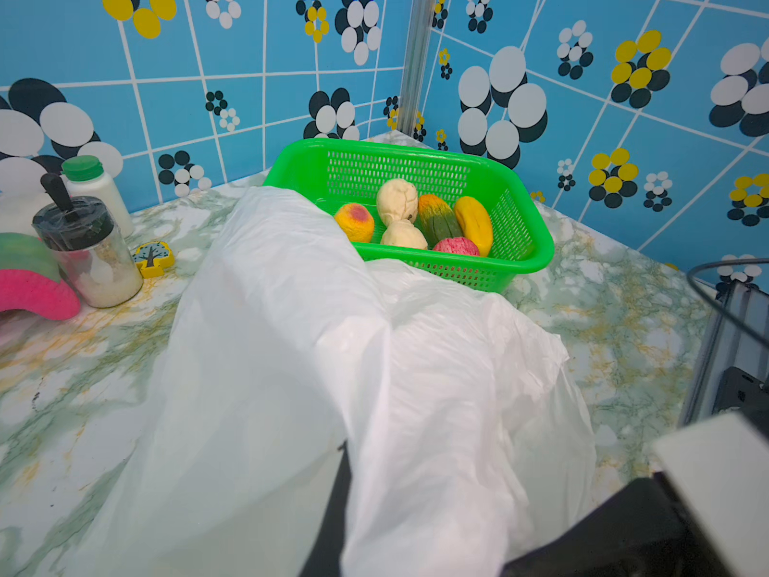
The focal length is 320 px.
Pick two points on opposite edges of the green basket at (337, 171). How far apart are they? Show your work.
Actual size ≈ 38.4 cm
Edge pixels: (271, 169), (553, 242)
Size in the image = sqrt((553 - 271)^2 + (242 - 169)^2) = 291 px
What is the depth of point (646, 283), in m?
0.505
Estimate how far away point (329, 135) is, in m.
0.767
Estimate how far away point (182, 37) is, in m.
0.488
